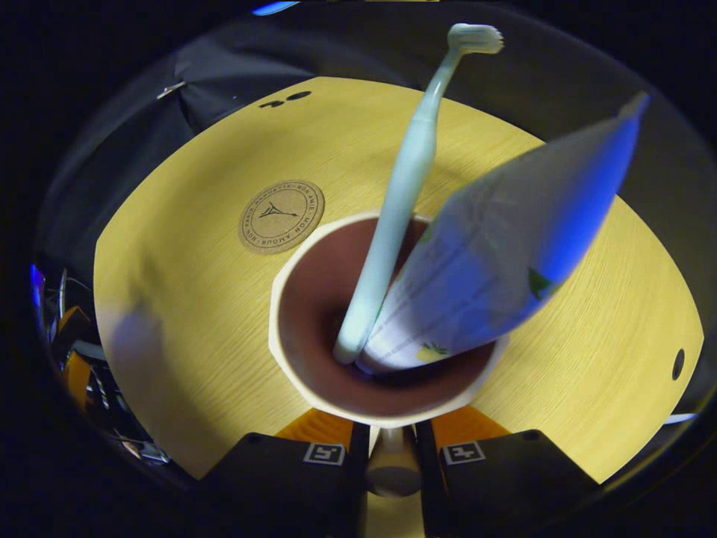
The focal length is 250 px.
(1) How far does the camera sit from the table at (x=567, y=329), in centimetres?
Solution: ~13.2 cm
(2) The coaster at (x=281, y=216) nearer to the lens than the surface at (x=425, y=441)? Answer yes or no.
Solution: no
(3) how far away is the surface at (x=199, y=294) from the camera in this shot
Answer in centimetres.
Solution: ~20.1 cm
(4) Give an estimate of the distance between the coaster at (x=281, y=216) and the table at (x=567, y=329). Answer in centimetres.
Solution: ~28.0 cm
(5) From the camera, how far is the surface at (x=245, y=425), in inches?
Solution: ~5.5 in
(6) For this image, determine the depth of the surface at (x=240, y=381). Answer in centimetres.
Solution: ~15.8 cm
